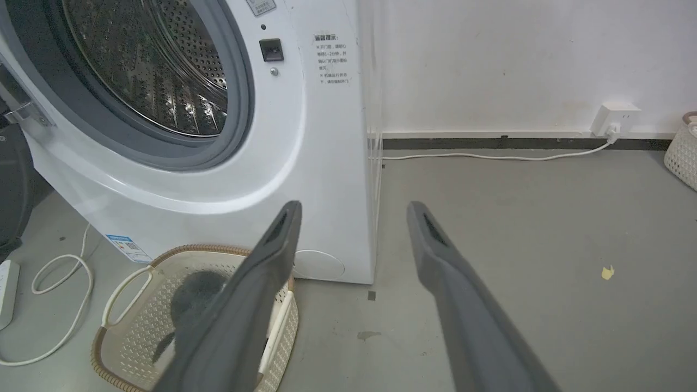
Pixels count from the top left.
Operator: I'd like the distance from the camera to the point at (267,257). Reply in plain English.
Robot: In camera coordinates, the point at (267,257) has a depth of 0.087 m.
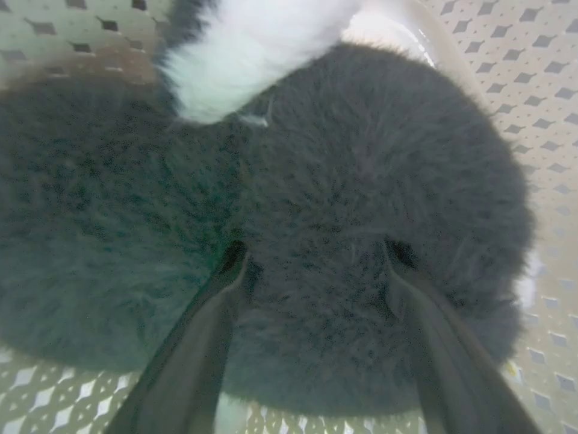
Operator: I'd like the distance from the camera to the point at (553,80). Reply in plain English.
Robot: In camera coordinates, the point at (553,80) has a depth of 0.130 m.
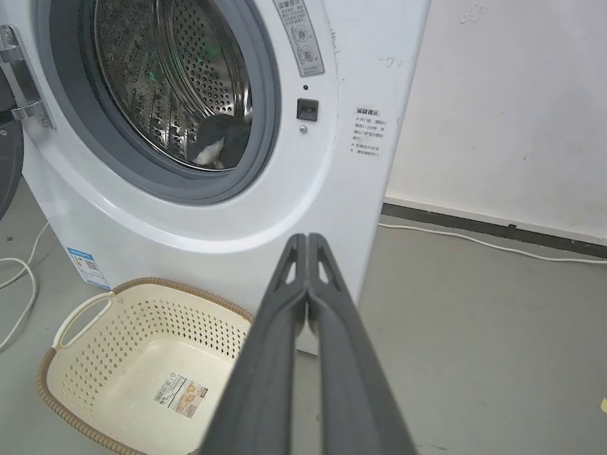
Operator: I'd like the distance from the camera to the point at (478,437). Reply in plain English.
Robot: In camera coordinates, the point at (478,437) has a depth of 0.509 m.
